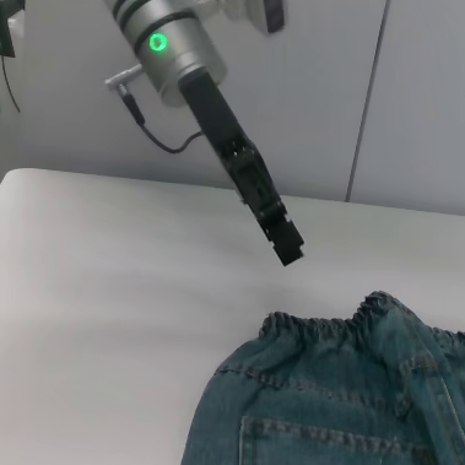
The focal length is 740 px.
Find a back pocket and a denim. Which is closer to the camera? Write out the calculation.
Back pocket: pixel (276, 447), depth ≈ 43.2 cm
Denim: pixel (374, 391), depth ≈ 49.8 cm
Depths: 43.2 < 49.8
Closer: back pocket
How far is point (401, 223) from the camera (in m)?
0.873
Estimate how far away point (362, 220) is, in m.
0.861
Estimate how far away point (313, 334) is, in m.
0.549
